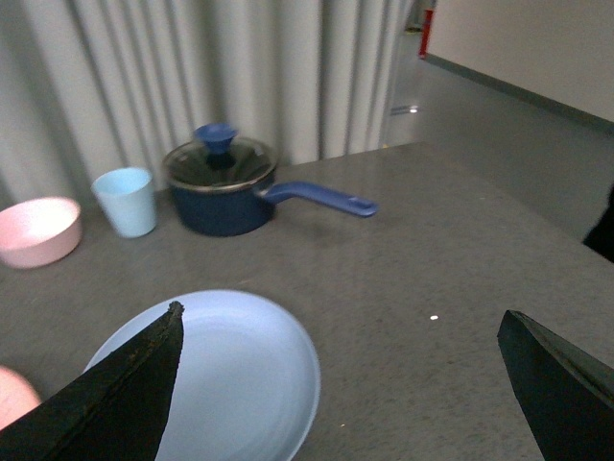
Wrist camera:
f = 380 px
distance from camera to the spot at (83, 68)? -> 51.0 centimetres.
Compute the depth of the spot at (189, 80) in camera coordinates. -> 57.8 centimetres.
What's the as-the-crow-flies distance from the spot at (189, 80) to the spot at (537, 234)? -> 58.4 centimetres.
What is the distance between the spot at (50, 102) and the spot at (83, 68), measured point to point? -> 9.0 centimetres.
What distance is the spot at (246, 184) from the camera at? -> 51.9 centimetres.
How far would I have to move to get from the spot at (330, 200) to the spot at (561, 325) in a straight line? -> 31.0 centimetres.
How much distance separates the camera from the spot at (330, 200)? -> 47.8 centimetres.
